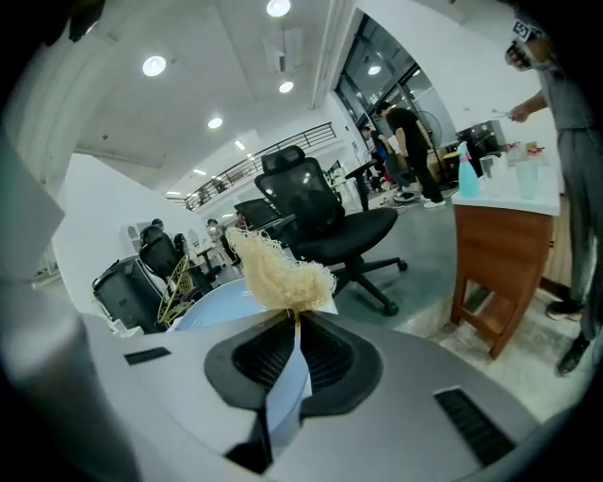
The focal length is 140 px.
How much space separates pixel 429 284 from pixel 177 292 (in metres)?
1.478

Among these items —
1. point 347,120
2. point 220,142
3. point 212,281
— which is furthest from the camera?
point 220,142

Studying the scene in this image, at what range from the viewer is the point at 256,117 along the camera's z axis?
4134 mm

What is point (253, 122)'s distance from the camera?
4222mm

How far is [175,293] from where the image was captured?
0.637m

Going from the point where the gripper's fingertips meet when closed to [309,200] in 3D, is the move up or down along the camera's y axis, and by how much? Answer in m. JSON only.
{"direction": "up", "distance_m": 0.327}

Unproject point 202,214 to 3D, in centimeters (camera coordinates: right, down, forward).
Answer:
(-409.1, -104.7, 509.7)

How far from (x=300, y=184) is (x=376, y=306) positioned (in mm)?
922

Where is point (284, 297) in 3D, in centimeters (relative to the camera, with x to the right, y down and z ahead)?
(-1.3, 4.4, 10.1)

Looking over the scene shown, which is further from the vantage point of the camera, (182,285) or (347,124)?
(347,124)

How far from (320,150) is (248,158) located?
2.748m

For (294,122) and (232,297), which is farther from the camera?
(294,122)

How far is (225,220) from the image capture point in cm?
537.3

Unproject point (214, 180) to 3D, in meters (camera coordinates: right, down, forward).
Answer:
(-3.493, -2.380, 4.922)

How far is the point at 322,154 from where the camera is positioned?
475.9 cm

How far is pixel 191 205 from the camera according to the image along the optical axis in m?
5.012

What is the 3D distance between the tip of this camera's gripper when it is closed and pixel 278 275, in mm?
28

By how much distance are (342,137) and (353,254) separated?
5.511m

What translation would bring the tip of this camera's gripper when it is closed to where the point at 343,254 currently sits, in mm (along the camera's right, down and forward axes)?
(169, 6, 429)

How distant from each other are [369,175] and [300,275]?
509.1 centimetres

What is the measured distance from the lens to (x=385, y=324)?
57.6 cm

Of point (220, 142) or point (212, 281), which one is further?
point (220, 142)

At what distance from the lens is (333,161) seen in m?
4.891

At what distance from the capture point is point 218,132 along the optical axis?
405.9 centimetres

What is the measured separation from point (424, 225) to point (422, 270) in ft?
2.328

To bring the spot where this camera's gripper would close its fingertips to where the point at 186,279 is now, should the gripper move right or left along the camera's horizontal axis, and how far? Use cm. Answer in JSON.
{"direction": "left", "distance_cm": 74.9}

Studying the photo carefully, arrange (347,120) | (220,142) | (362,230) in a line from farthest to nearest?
1. (220,142)
2. (347,120)
3. (362,230)
